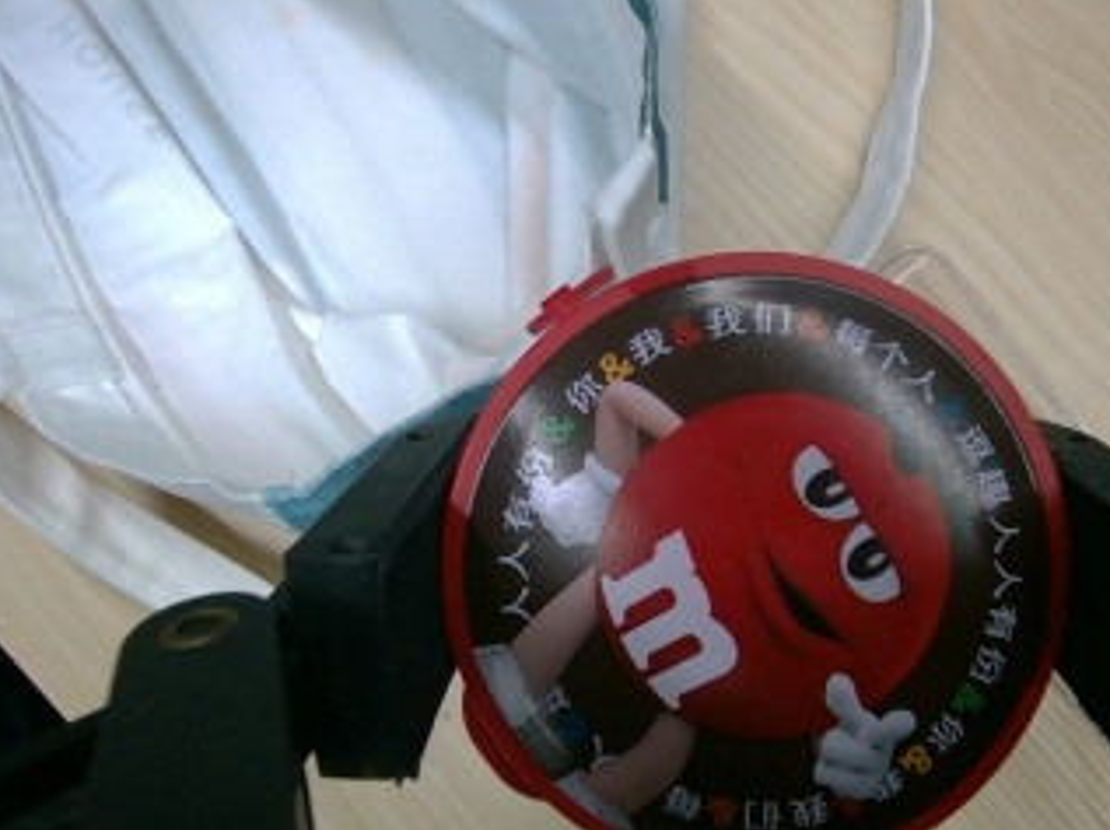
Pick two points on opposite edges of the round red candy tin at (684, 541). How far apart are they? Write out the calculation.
Physical size ≈ 6.2 cm
Opposite edges: (449, 541), (1062, 541)
Size in pixels = 1062 - 449 = 613 px
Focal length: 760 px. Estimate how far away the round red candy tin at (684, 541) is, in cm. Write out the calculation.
Distance from the camera = focal length · physical size / size in pixels = 760 · 6.2 / 613 = 7.7 cm
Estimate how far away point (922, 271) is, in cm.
29.6
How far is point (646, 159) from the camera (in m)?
0.188
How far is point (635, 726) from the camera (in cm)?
7.7
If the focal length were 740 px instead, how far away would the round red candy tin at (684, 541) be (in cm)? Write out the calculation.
Distance from the camera = focal length · physical size / size in pixels = 740 · 6.2 / 613 = 7.5 cm
